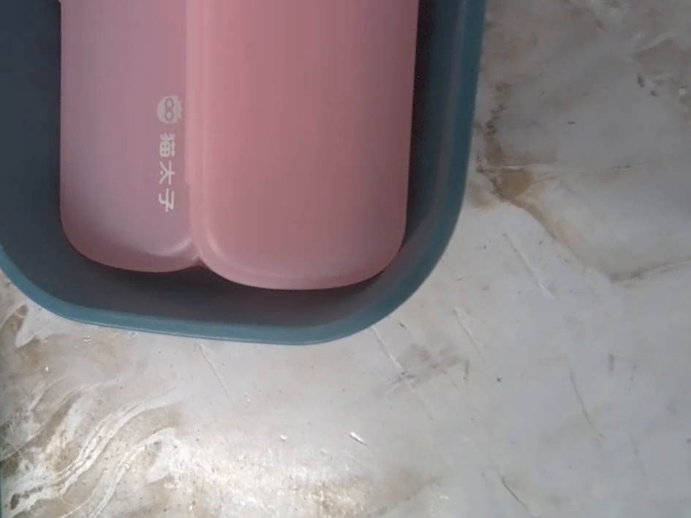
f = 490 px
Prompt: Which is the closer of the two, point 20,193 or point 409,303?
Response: Point 20,193 sits closer.

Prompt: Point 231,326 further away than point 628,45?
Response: No.

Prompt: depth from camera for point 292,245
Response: Approximately 0.164 m.

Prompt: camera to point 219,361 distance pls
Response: That's 0.222 m.

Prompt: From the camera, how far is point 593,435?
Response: The camera is 0.218 m from point 593,435.

